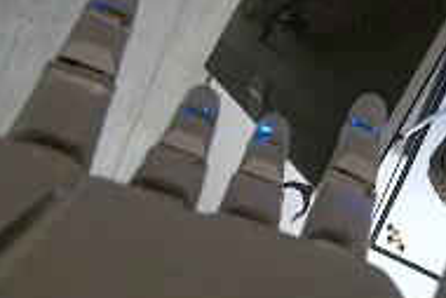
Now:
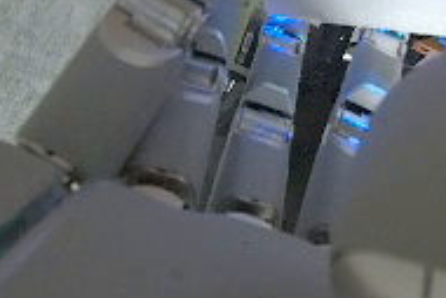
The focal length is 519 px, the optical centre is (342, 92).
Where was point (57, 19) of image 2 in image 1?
out of view
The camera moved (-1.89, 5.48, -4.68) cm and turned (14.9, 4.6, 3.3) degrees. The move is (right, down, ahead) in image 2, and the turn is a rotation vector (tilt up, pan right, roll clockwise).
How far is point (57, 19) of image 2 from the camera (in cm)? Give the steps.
Match in image 1: out of view, so can't triangulate
Estimated depth ≈ 74.9 cm
